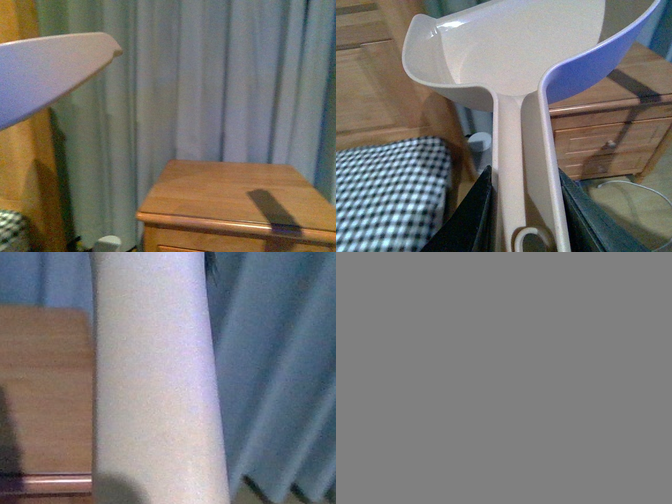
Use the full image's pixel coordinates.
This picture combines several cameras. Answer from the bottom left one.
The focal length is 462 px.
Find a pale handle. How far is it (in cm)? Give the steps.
Position in the image: (156, 391)
Opposite edges: (95, 441), (222, 432)
Apparent size = sqrt((222 - 95)**2 + (441 - 432)**2) = 127 px
Actual size ~ 2.3 cm
Depth = focal length * actual size / apparent size = 462 * 2.3 / 127 = 8.4 cm
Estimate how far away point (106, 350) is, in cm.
8.6
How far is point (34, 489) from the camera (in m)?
0.46
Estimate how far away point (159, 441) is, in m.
0.08
